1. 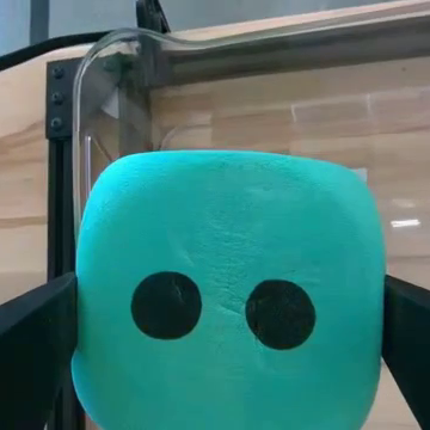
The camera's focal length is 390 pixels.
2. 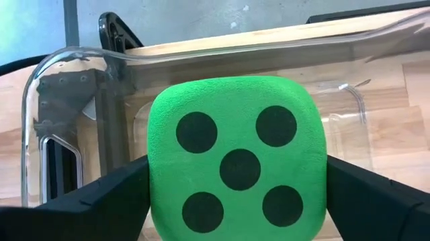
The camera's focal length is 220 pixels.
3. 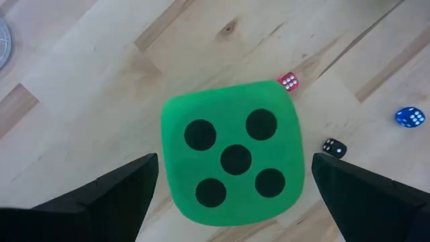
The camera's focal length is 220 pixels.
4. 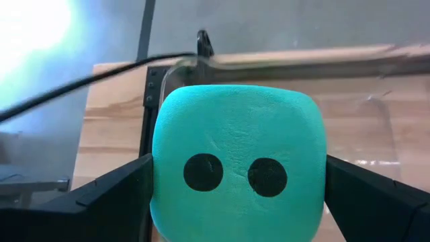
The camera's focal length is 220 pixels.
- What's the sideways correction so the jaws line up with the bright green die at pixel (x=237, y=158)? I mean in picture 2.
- left 2 mm
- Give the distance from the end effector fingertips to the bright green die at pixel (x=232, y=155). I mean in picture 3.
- 8 mm
